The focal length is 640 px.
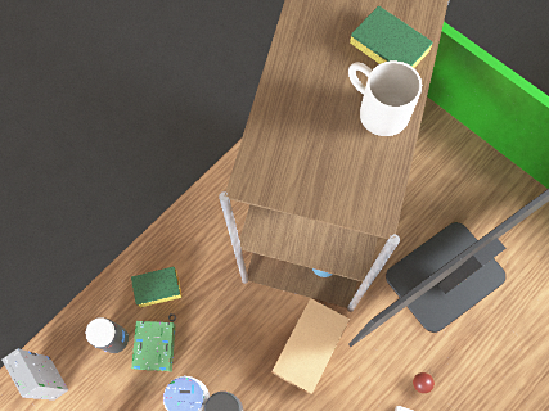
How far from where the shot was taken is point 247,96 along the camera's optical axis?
102.26 inches

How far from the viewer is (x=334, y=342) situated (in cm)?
134.7

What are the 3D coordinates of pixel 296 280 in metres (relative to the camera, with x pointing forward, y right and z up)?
(1.438, 0.048, -0.169)

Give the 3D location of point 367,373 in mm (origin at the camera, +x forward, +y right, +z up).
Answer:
(1380, 196, -358)

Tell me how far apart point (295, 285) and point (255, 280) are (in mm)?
90

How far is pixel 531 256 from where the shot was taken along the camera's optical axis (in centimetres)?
145.9

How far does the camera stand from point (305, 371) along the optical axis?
1328mm

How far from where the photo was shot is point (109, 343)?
1286 mm

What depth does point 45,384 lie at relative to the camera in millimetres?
1239

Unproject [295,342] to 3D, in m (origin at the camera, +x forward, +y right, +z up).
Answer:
(1.347, 0.043, -0.288)

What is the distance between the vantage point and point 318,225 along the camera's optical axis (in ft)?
3.875

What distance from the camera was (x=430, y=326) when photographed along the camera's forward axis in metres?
1.400

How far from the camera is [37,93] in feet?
8.584
